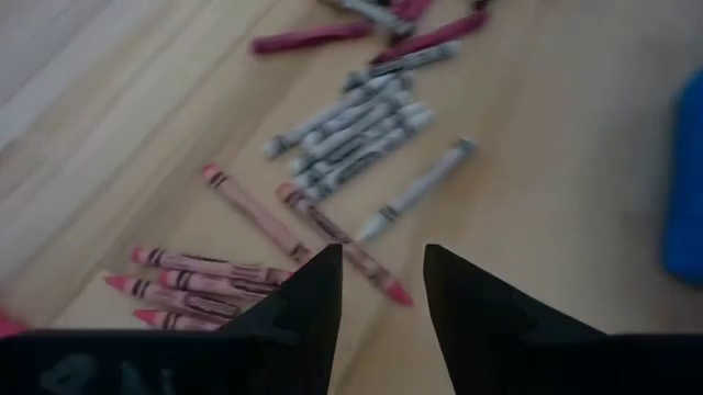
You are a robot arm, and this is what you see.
If someone named the wrong side of the pink crayon at [165, 319] for the red crayon at [301, 38] from the camera's view, which side would a correction say: left or right?
Options: right | left
Answer: right
If a sheet were pulled sideways across the picture so it covered the red crayon at [301, 38] before the pink crayon at [165, 319], which side would it come from, left or right?
Options: left | right
Answer: right
Ranking the objects by how close they appear to the image's bottom edge, closest first, does the pink-red crayon at [291, 196] rank above the pink crayon at [165, 319]?
Options: no | yes
Answer: no
Printing this photo line by line beginning at the top, would the red crayon at [301, 38] start printing earlier than the pink-red crayon at [291, 196]?
Options: no | yes
Answer: yes
Scanning the photo from top to bottom, which of the red crayon at [301, 38] or the pink crayon at [165, 319] would you reach first?
Options: the red crayon | the pink crayon
Answer: the red crayon
